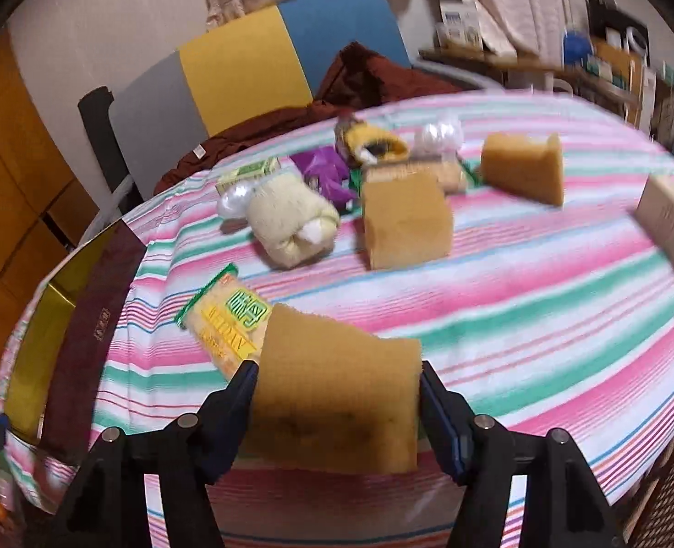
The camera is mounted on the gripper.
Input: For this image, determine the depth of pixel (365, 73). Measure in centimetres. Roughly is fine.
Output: 64 cm
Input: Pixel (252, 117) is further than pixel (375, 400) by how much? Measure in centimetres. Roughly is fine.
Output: 72 cm
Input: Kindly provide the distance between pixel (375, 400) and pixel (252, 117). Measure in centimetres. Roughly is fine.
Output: 97 cm
